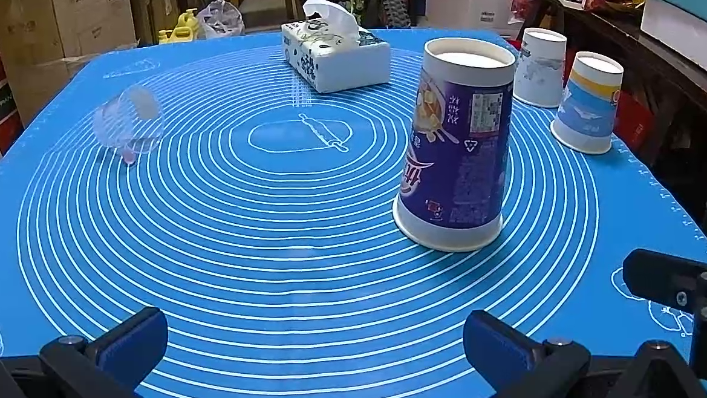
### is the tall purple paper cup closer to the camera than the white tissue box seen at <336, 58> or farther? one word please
closer

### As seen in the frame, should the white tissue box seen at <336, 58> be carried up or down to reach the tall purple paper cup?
down

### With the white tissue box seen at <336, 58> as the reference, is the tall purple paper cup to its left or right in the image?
right

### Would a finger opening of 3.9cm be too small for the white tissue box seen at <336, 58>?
Yes

